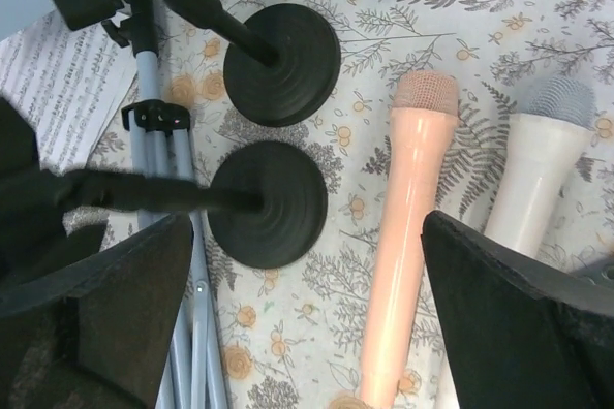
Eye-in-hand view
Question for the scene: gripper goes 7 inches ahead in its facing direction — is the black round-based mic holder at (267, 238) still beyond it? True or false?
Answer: false
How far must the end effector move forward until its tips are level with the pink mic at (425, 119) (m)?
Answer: The forward offset of the pink mic at (425, 119) from the gripper's fingertips along the gripper's pointing direction is 0.131 metres.
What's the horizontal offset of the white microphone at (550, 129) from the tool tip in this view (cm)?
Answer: With respect to the gripper tips, the lateral displacement of the white microphone at (550, 129) is 14.3 centimetres right.
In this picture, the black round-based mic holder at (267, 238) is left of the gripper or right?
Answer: To line up with the black round-based mic holder at (267, 238), the gripper must shift left.
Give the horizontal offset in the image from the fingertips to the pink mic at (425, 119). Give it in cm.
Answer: Laterally, the pink mic at (425, 119) lies away from the gripper tips by 7.7 centimetres right.
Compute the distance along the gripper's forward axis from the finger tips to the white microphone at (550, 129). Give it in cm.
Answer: Projected onto the approach axis, the distance from the fingertips to the white microphone at (550, 129) comes to 10.3 centimetres.
